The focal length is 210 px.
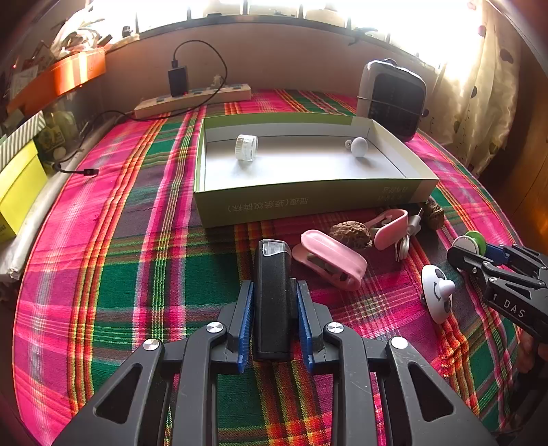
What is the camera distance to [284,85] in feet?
1.507

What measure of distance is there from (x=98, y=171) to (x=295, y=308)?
11.48 inches

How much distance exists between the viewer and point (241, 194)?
0.135 metres

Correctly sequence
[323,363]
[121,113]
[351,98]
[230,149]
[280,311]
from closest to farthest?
1. [323,363]
2. [280,311]
3. [230,149]
4. [121,113]
5. [351,98]

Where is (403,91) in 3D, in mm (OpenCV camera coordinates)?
(202, -220, 225)

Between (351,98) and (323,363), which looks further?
(351,98)

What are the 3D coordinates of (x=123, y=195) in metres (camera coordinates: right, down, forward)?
(-0.157, -0.039, 0.177)

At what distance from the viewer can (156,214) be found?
0.535ft

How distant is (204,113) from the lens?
1.053 ft

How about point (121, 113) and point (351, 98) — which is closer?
point (121, 113)

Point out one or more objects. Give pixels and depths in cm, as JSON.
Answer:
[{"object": "pink plastic clip", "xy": [331, 259], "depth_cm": 11.9}, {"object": "pink-and-green plaid cloth", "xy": [137, 240], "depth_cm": 14.5}]

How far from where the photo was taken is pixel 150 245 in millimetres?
143

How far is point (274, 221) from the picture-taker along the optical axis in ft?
0.538

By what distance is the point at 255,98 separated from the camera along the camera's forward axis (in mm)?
389

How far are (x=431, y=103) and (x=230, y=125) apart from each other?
78.0 centimetres

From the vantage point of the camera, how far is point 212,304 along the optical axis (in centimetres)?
12.0

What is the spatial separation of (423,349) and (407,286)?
5.0 cm

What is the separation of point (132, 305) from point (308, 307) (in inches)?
4.47
